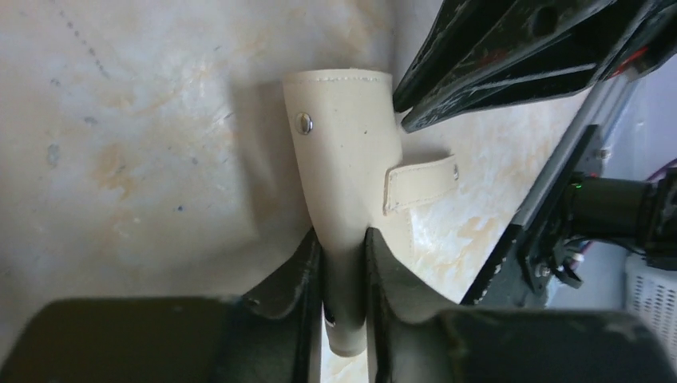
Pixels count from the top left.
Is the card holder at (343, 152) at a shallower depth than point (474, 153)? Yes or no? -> Yes
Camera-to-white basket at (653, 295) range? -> Depth: 22.3 in.
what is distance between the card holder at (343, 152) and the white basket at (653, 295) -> Roughly 27.8 in.
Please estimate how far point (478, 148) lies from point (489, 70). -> About 4.8 in apart.
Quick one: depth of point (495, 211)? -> 10.4 in, roughly.
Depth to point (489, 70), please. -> 4.8 in from the camera.
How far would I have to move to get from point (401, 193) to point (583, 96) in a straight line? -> About 12.3 in.
